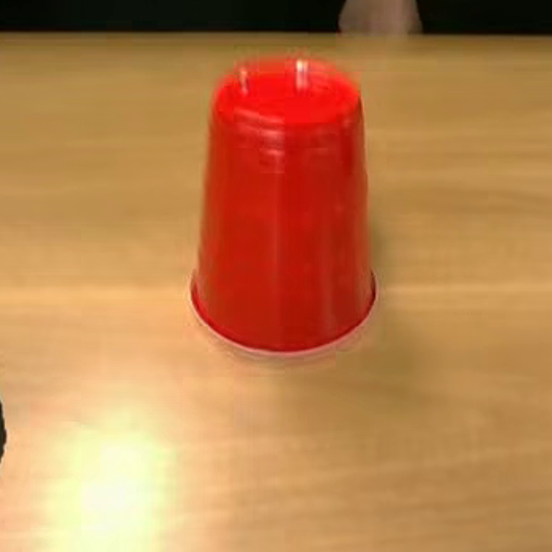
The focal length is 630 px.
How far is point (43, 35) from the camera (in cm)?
58.5
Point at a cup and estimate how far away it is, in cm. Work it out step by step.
Pixel: (282, 285)
Endpoints: (283, 59), (283, 353)
Size in the image = 353 - 59 = 294 px
Actual size ≈ 13.1 cm
Distance = focal length * actual size / size in the image = 630 * 13.1 / 294 = 28.1 cm
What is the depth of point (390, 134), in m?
0.450
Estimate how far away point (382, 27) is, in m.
0.624
